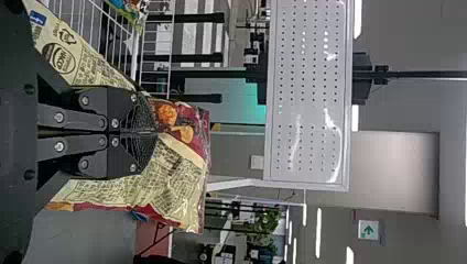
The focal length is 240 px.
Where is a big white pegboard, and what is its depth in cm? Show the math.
Pixel: (306, 161)
Edge pixels: (268, 92), (351, 95)
Size in the image = sqrt((351 - 268)**2 + (95 - 92)**2) = 83 px
Physical size ~ 19.4 cm
Distance from the camera = focal length * physical size / size in the image = 240 * 19.4 / 83 = 56.1 cm
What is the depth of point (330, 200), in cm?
212.9
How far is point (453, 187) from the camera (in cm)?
184.3
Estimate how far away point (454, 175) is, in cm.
184.1
